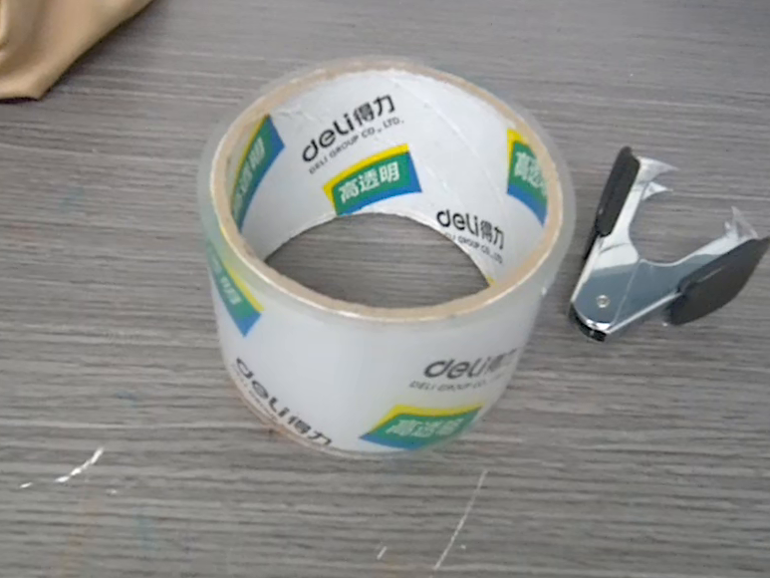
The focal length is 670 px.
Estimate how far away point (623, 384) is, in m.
0.187
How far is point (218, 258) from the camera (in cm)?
14.1
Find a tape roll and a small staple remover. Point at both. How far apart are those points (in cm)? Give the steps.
Tape roll: at (367, 137), depth ~ 19.3 cm
Small staple remover: at (626, 286), depth ~ 19.0 cm
Gap in the image plane ~ 8.4 cm
Depth gap = 19.3 - 19.0 = 0.3 cm
Distance = sqrt(gap in the image plane**2 + depth gap**2) = sqrt(8.4**2 + 0.3**2) = 8.4 cm
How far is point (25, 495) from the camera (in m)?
0.158
